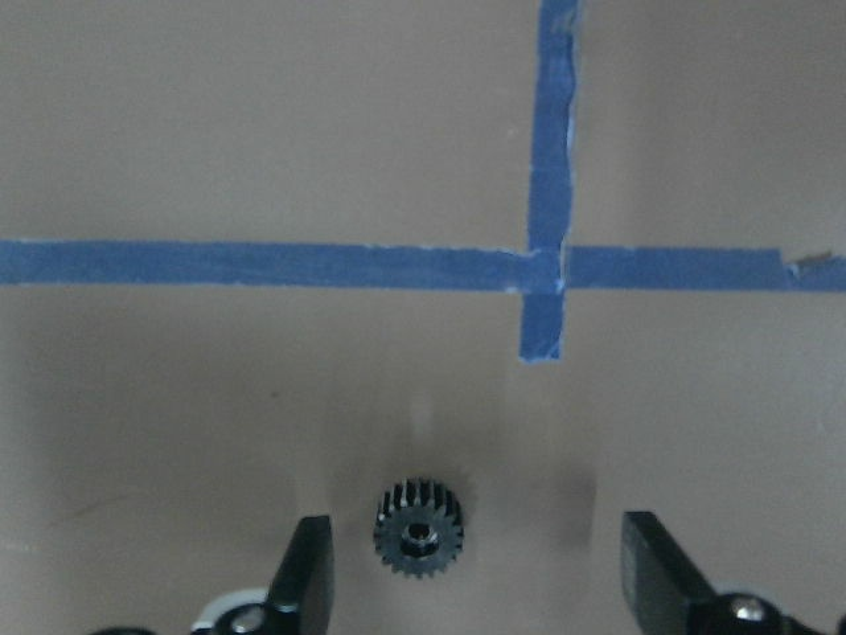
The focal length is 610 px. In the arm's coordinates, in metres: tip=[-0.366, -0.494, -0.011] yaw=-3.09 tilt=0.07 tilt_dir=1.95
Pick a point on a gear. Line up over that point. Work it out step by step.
Gear: at (418, 535)
Going straight down, the gripper lands at: (474, 539)
Gap right in the image ~ -0.014 m
Gap up in the image ~ 0.007 m
Image right, in the arm's axes = (cos(yaw), sin(yaw)) = (cos(-3.09), sin(-3.09)) = (-0.999, -0.052)
Image up, in the arm's axes = (-sin(yaw), cos(yaw)) = (0.052, -0.999)
Move = gap right * image right + gap up * image up = -0.014 * (-0.999, -0.052) + 0.007 * (0.052, -0.999) = (0.014, -0.006) m
New position = tip + move = (-0.366, -0.494) + (0.014, -0.006) = (-0.352, -0.500) m
Length of the move = sqrt(0.014**2 + (-0.006)**2) = 0.015 m
Lined up to begin with (within 0.02 m)? 0.015 < 0.02, so yes
